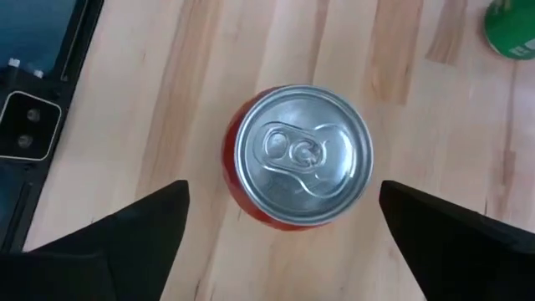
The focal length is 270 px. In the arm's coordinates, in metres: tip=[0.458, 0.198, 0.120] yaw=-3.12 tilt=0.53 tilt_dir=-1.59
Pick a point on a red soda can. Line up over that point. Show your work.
Red soda can: at (299, 159)
Going straight down, the gripper lands at: (292, 194)
Offset right in the image: about 0.002 m
Offset up in the image: about 0.013 m
Image right, in the arm's axes = (cos(yaw), sin(yaw)) = (cos(-3.12), sin(-3.12)) = (-1.000, -0.022)
Image up, in the arm's axes = (-sin(yaw), cos(yaw)) = (0.022, -1.000)
Move = offset right * image right + offset up * image up = 0.002 * (-1.000, -0.022) + 0.013 * (0.022, -1.000) = (-0.002, -0.013) m
Target = tip + move = (0.458, 0.198) + (-0.002, -0.013) = (0.456, 0.185) m
Distance to move = sqrt((-0.002)^2 + (-0.013)^2) = 0.013 m
Lined up before the move (within 0.02 m)? 0.013 < 0.02, so yes
